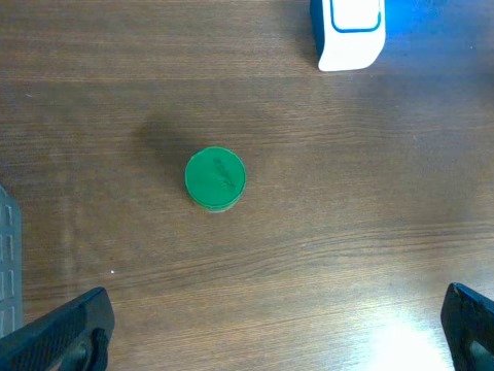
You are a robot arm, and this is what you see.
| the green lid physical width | 6.4 cm |
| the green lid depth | 36.3 cm |
